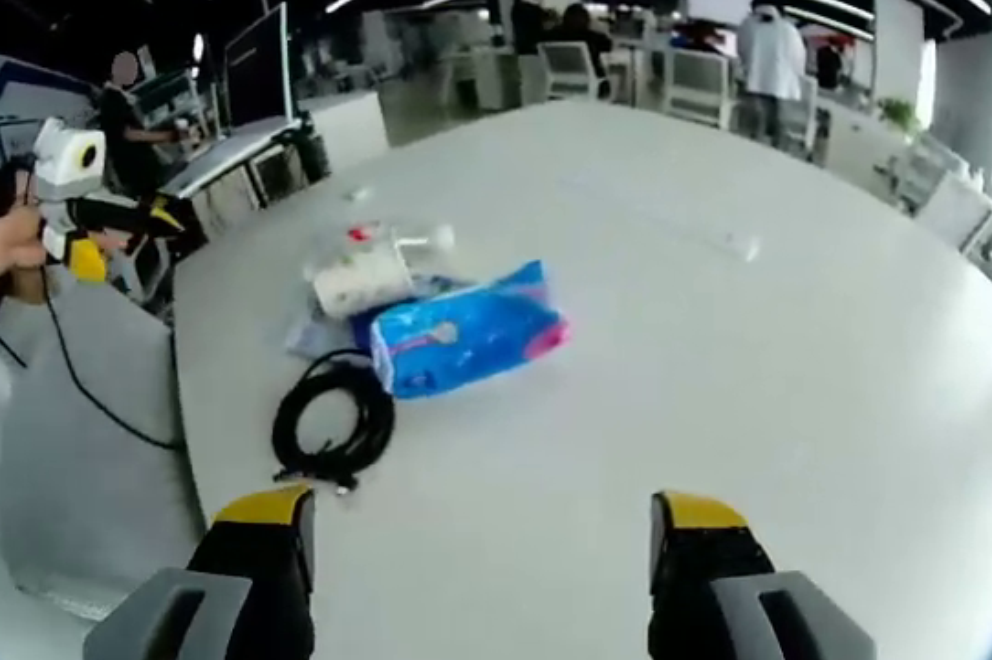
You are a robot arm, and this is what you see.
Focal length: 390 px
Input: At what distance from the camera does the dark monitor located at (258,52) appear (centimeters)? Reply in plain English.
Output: From the viewpoint of this photo, the dark monitor located at (258,52) is 53.1 cm away.
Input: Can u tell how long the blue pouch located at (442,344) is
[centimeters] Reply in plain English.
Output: At full length, the blue pouch located at (442,344) measures close to 13.1 cm.
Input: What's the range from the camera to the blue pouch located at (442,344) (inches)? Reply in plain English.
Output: The depth of the blue pouch located at (442,344) is 11.1 in.
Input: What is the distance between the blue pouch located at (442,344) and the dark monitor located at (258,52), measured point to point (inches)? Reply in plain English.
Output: The actual distance between the blue pouch located at (442,344) and the dark monitor located at (258,52) is close to 28.8 in.
